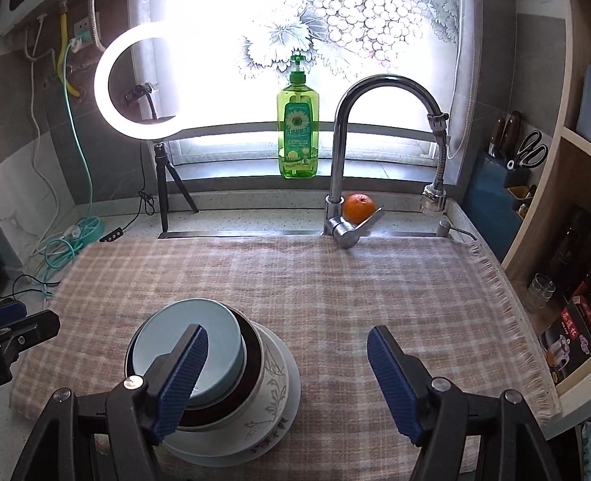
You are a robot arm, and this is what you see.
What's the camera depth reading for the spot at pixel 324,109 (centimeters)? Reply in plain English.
The camera is 59.5 cm from the spot at pixel 324,109.
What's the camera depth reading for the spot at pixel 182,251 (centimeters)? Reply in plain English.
The camera is 50.6 cm from the spot at pixel 182,251.
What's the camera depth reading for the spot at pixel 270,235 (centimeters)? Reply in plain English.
The camera is 59.6 cm from the spot at pixel 270,235.
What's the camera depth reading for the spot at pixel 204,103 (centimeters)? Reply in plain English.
The camera is 57.7 cm from the spot at pixel 204,103.
